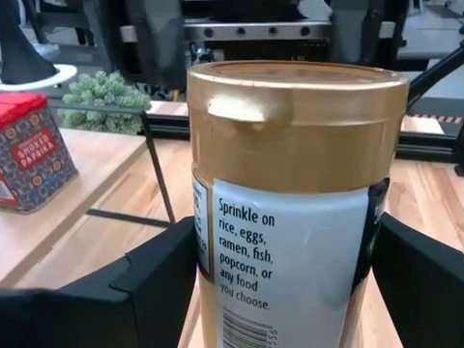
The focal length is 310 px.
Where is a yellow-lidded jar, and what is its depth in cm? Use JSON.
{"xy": [296, 121], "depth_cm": 6.2}
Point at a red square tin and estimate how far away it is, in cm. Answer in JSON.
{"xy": [4, 138], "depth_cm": 22.9}
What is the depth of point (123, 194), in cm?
51.2
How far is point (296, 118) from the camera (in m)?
0.06
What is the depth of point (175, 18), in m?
0.17
